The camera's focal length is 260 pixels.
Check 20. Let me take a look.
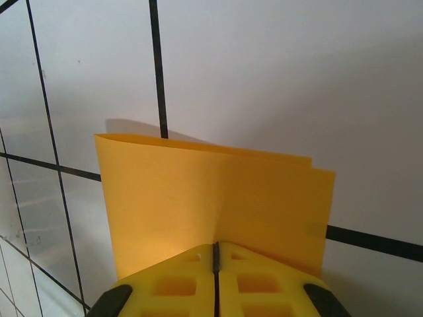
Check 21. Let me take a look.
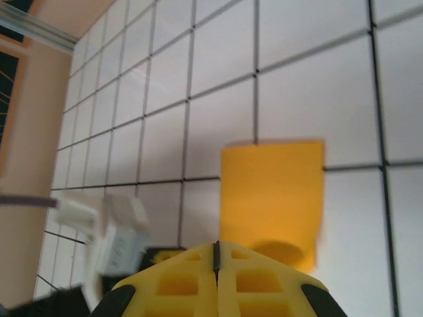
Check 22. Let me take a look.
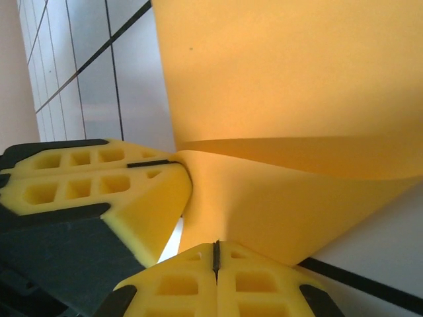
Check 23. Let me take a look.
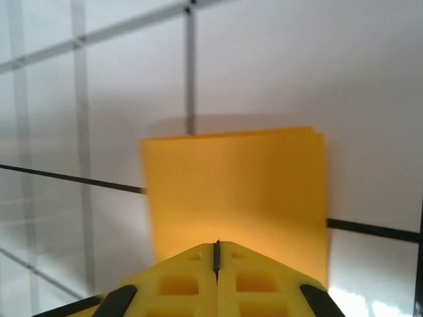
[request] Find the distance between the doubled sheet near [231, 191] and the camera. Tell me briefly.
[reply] 4.5 inches.
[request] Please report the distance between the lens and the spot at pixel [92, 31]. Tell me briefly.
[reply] Approximately 6.9 inches.
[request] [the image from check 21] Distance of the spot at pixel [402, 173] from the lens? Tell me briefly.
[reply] Roughly 6.3 inches.
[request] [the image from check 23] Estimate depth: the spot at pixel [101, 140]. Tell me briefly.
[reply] 7.1 inches from the camera.
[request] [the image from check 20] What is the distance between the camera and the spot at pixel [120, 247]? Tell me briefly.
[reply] Roughly 5.2 inches.
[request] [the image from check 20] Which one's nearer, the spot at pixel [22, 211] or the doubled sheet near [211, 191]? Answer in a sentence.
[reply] The doubled sheet near [211, 191] is closer.
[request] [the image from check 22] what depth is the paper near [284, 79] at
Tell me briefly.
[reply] About 2.8 inches.
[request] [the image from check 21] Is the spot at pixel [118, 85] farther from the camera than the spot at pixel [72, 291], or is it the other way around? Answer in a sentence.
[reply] The spot at pixel [118, 85] is more distant.
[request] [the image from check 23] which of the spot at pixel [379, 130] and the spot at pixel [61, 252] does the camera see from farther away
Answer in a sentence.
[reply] I'd go with the spot at pixel [61, 252].
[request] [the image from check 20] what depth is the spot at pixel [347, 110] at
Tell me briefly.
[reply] Approximately 2.4 inches.
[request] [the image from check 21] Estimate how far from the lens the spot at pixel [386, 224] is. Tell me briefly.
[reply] Roughly 6.3 inches from the viewpoint.
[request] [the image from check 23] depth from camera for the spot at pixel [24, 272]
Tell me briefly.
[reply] Estimated at 10.7 inches.
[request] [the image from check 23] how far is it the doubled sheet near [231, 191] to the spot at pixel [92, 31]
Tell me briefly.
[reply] About 5.9 inches, straight-line.
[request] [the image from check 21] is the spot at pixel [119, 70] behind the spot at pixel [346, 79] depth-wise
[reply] yes
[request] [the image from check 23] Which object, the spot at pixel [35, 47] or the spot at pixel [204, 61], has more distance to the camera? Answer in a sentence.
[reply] The spot at pixel [35, 47] is more distant.
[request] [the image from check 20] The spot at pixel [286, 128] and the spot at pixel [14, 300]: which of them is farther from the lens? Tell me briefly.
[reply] The spot at pixel [14, 300].
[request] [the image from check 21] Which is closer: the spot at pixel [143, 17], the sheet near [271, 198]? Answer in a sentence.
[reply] The sheet near [271, 198] is the nearer one.
